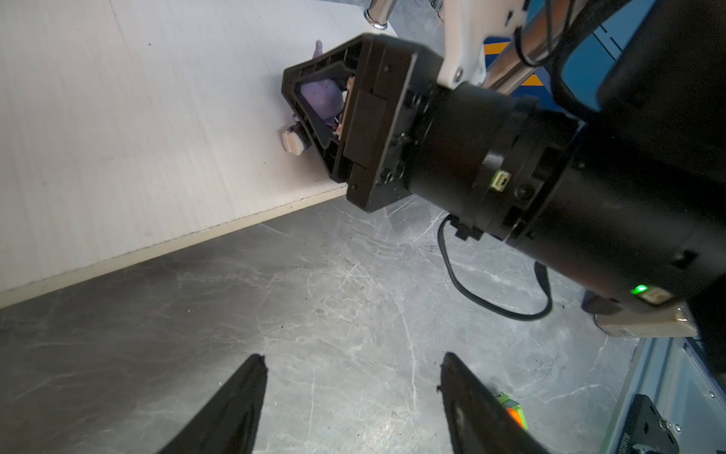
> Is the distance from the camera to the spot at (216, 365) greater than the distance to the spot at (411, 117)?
Yes.
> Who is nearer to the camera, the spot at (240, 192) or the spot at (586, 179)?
The spot at (586, 179).
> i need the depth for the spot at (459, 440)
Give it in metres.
0.084 metres.
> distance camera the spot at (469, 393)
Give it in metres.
0.077 metres.
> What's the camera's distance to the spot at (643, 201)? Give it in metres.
0.084 metres.
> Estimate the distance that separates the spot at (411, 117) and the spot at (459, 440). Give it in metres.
0.116 metres.
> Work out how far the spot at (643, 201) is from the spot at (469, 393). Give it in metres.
0.082 metres.
